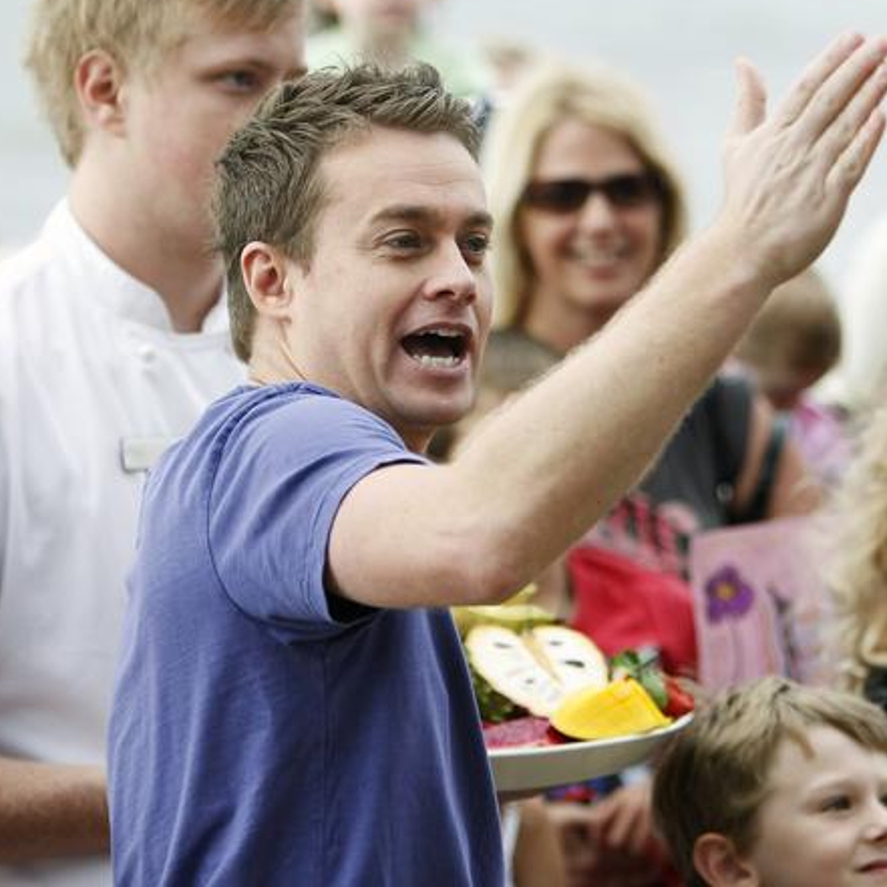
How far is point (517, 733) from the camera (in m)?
5.168
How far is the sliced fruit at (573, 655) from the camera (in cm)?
574.6
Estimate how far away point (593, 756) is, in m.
4.918
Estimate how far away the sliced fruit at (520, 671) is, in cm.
556.8
